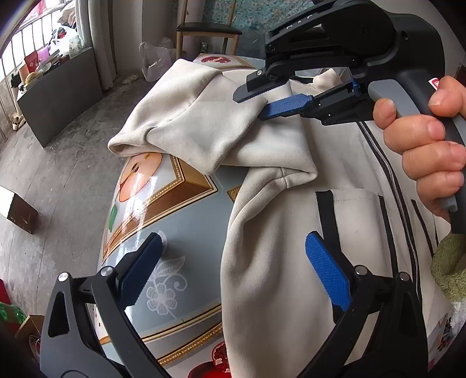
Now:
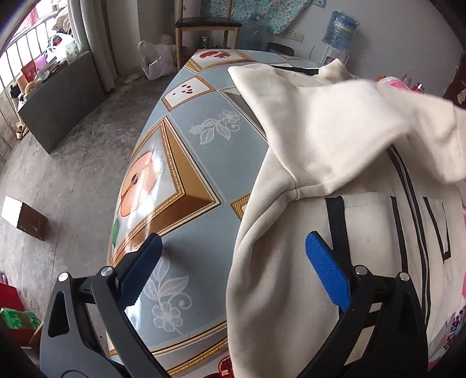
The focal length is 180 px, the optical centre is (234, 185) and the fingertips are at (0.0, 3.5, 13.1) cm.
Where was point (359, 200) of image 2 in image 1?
[347, 195]
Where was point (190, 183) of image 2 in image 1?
[190, 171]
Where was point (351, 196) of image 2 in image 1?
[340, 191]
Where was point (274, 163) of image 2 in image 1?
[265, 155]
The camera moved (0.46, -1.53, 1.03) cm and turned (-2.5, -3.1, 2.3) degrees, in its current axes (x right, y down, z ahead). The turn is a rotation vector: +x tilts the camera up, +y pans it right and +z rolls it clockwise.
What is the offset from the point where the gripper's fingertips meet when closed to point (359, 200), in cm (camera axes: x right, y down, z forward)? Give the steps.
Same point in image 1: (347, 195)
Lens distortion: too large to triangulate
Depth by eye ~ 13.8 cm
Right of the camera ~ 11.7 cm
Down from the camera ~ 1.4 cm
Offset = (right, down, depth) - fingertips = (11.7, 1.4, 13.8) - (0.0, 3.5, 13.1) = (11.7, -2.1, 0.7) cm
Between the fingers? no
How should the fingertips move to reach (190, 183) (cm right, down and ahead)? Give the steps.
Same point in image 1: (190, 171)
Lens distortion: small
Without the rotation = (190, 171) rotated by (2.5, 3.1, -2.3) degrees = (199, 165)
Shift in y = 165 - 183 = -18 px
Pixels from centre = 165 - 185 = -20 px
Depth = (focal length * move down - pixels from centre * move ahead) / shift = (180 * (-1.53) - (-20) * 1.03) / (-18) = (-275.4 - (-20.6)) / (-18) = -254.8 / (-18) = 14.2 cm
Right of the camera = (x - centre x) * depth / focal length = (190 - 234) * 14.2 / 180 = -3.5 cm
Down from the camera = (y - centre y) * depth / focal length = (183 - 185) * 14.2 / 180 = -0.2 cm
Offset = (right, down, depth) - fingertips = (-3.5, -0.2, 14.2) - (0.0, 3.5, 13.1) = (-3.5, -3.7, 1.1) cm
Between the fingers? no
